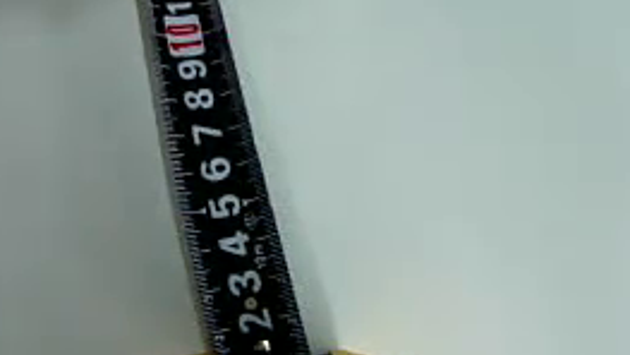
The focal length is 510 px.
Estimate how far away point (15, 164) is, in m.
0.145
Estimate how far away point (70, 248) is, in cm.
13.7
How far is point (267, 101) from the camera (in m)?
0.147
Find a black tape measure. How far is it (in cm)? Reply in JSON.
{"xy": [247, 305], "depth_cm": 10.6}
